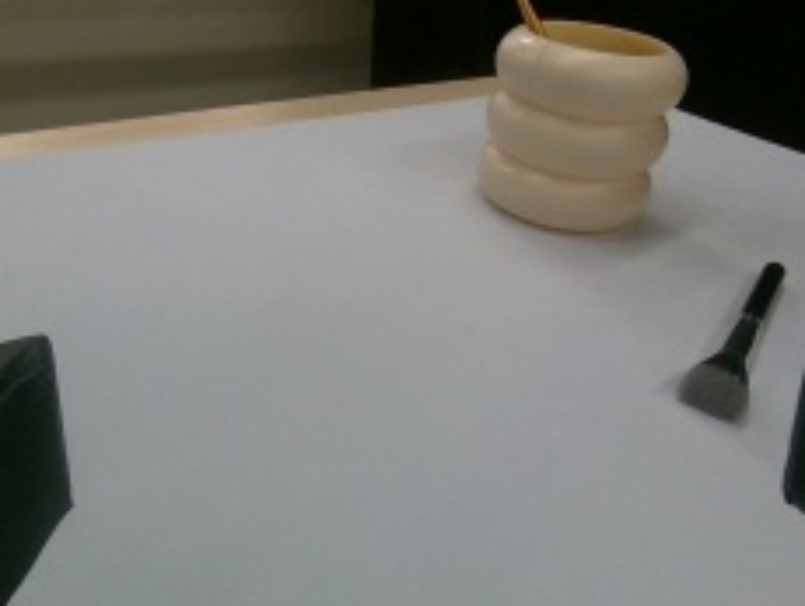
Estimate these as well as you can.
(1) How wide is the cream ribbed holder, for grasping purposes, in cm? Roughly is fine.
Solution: 10
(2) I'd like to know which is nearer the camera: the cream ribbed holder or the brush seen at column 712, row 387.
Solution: brush
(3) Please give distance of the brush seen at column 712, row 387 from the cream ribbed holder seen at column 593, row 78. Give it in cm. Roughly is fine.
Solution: 17
